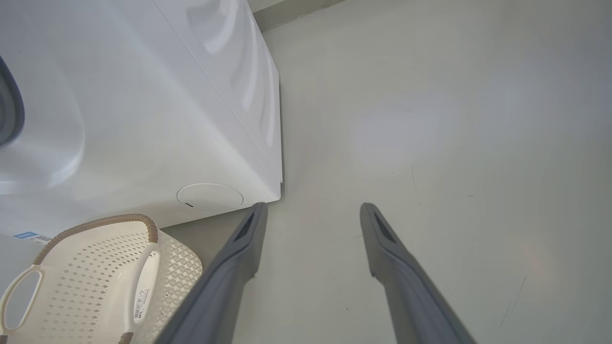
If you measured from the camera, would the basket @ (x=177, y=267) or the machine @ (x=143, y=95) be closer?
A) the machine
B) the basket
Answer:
A
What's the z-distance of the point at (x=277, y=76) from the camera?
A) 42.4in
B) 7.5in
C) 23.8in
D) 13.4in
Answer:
C
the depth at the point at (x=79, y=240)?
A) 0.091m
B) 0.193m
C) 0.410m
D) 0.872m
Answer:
C
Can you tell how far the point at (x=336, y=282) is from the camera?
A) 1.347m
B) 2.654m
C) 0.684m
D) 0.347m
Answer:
D
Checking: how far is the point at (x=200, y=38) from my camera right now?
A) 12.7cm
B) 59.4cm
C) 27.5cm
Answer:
C
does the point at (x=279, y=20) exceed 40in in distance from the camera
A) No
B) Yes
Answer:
A
